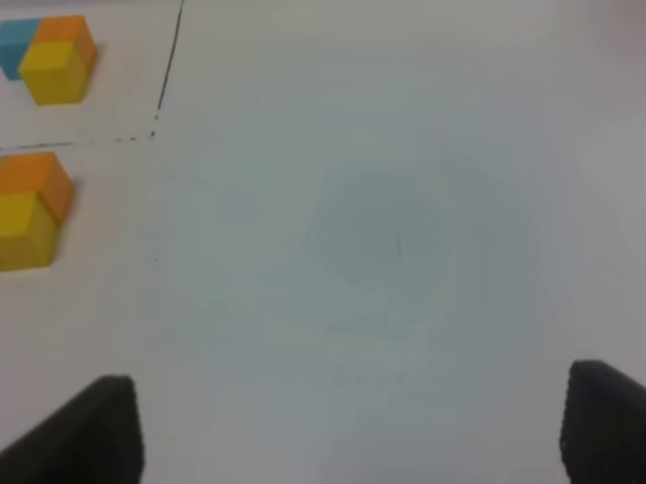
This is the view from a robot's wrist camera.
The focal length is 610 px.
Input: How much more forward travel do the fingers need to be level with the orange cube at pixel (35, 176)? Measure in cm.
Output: About 33.8 cm.
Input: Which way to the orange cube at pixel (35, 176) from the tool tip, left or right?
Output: Going by the photo, left.
